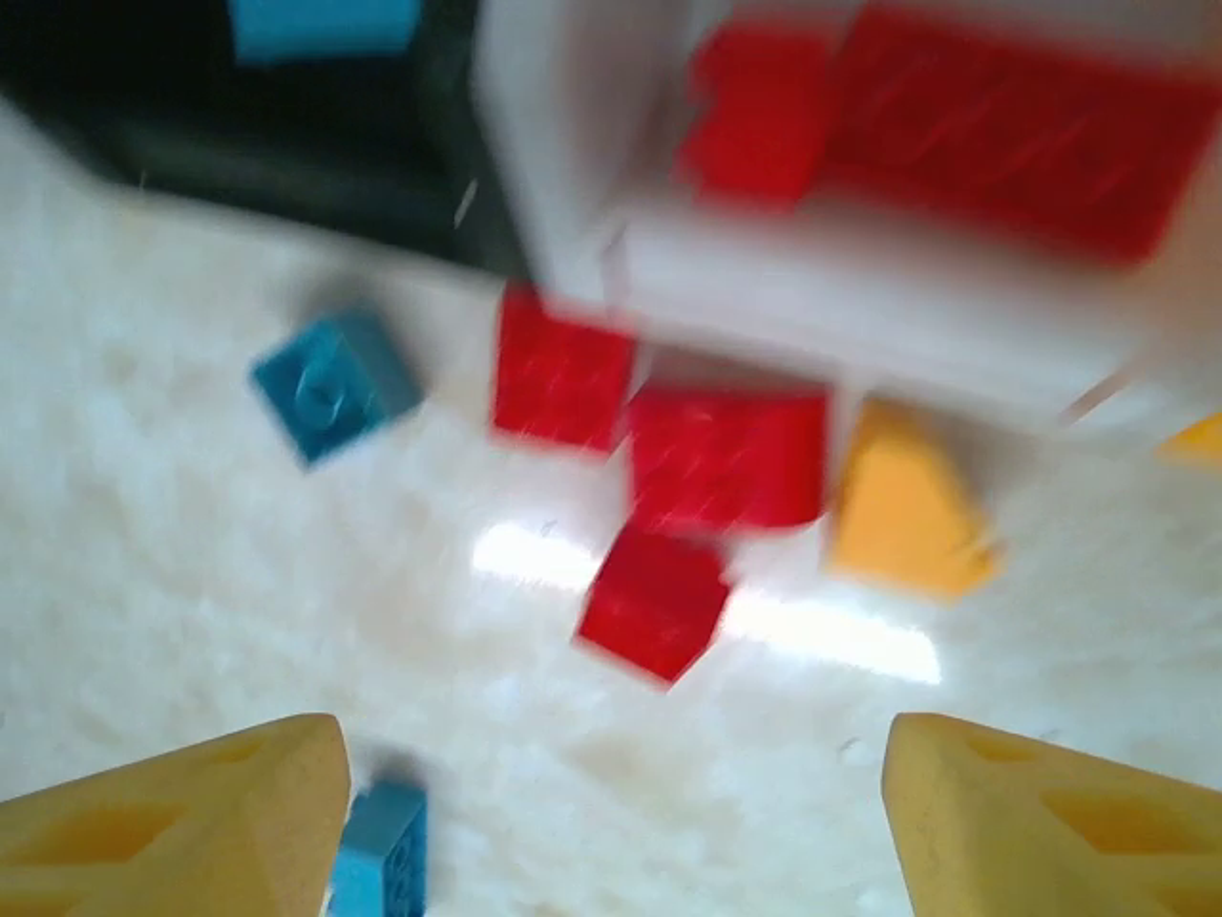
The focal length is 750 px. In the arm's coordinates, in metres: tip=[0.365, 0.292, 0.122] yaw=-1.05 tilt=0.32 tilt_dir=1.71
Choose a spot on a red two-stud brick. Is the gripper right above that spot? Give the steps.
Red two-stud brick: at (722, 463)
Spot straight below the gripper: (727, 493)
Gap right in the picture: about -0.001 m
Gap up in the picture: about 0.006 m
Picture right, in the arm's axes = (cos(yaw), sin(yaw)) = (cos(-1.05), sin(-1.05)) = (0.498, -0.867)
Picture up, in the arm's axes = (-sin(yaw), cos(yaw)) = (0.867, 0.498)
Move = gap right * picture right + gap up * picture up = -0.001 * (0.498, -0.867) + 0.006 * (0.867, 0.498) = (0.005, 0.004) m
Target = tip + move = (0.365, 0.292) + (0.005, 0.004) = (0.370, 0.296) m
Length of the move = sqrt(0.005^2 + 0.004^2) = 0.006 m
Lined up (within 0.02 m)? 0.006 < 0.02, so yes
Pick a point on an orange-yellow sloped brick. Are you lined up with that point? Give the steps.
Orange-yellow sloped brick: at (909, 530)
Spot straight below the gripper: (727, 493)
Gap right in the picture: about 0.040 m
Gap up in the picture: about 0.000 m
Picture right, in the arm's axes = (cos(yaw), sin(yaw)) = (cos(-1.05), sin(-1.05)) = (0.498, -0.867)
Picture up, in the arm's axes = (-sin(yaw), cos(yaw)) = (0.867, 0.498)
Move = gap right * picture right + gap up * picture up = 0.040 * (0.498, -0.867) + 0.000 * (0.867, 0.498) = (0.020, -0.035) m
Target = tip + move = (0.365, 0.292) + (0.020, -0.035) = (0.385, 0.257) m
Length of the move = sqrt(0.020^2 + (-0.035)^2) = 0.040 m
Lined up (within 0.02 m)? 0.040 >= 0.02, so no
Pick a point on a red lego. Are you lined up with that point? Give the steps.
Red lego: at (659, 591)
Spot straight below the gripper: (727, 493)
Gap right in the picture: about -0.013 m
Gap up in the picture: about -0.023 m
Picture right, in the arm's axes = (cos(yaw), sin(yaw)) = (cos(-1.05), sin(-1.05)) = (0.498, -0.867)
Picture up, in the arm's axes = (-sin(yaw), cos(yaw)) = (0.867, 0.498)
Move = gap right * picture right + gap up * picture up = -0.013 * (0.498, -0.867) + (-0.023) * (0.867, 0.498) = (-0.026, 0.000) m
Target = tip + move = (0.365, 0.292) + (-0.026, 0.000) = (0.339, 0.292) m
Length of the move = sqrt((-0.026)^2 + 0.000^2) = 0.026 m
Lined up (within 0.02 m)? 0.026 >= 0.02, so no
